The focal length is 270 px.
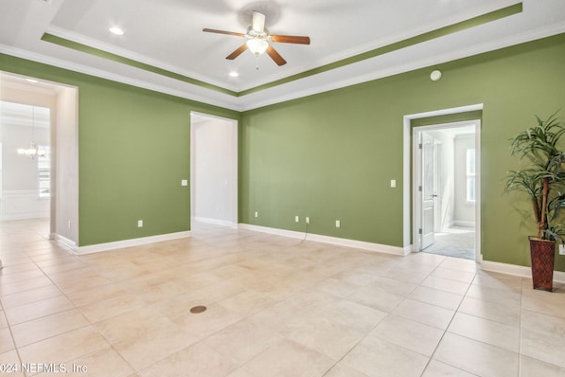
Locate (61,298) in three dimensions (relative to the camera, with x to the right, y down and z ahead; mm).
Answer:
(-2308, 1153, 2930)

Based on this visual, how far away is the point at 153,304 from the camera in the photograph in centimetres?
280

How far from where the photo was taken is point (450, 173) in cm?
802

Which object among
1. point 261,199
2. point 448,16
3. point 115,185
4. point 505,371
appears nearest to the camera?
point 505,371

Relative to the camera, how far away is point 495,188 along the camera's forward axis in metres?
3.75

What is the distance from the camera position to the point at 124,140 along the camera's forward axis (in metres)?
5.14

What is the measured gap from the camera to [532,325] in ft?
7.74

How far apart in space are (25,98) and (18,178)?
489cm

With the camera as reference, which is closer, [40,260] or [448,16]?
[448,16]

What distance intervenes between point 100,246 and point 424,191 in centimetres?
584

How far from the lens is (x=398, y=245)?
4616mm

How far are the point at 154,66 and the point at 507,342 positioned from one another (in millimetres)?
5841

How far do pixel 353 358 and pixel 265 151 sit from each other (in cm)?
524

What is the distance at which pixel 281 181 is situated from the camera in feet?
20.8

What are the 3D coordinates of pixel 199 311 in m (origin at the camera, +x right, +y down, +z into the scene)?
(-0.79, 1.17, 2.65)

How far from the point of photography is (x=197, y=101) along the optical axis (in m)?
6.23

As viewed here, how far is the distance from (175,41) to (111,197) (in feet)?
9.61

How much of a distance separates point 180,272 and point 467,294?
3513 millimetres

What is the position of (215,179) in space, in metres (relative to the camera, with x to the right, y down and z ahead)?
(-1.94, -0.27, 8.00)

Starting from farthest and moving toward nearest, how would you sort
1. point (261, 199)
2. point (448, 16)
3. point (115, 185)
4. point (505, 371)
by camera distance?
point (261, 199), point (115, 185), point (448, 16), point (505, 371)

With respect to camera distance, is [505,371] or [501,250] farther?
[501,250]

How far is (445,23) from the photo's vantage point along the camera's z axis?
345cm

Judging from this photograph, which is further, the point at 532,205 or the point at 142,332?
the point at 532,205
